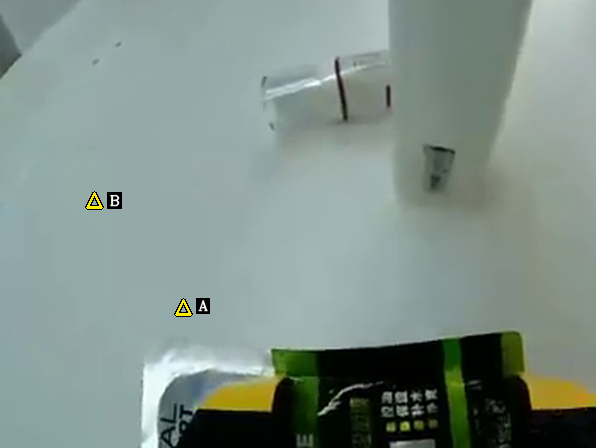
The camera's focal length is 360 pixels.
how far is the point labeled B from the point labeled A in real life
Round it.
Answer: Close to 5 inches.
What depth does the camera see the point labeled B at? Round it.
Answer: Around 9 inches.
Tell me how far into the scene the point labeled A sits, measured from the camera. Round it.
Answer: Its depth is about 6 inches.
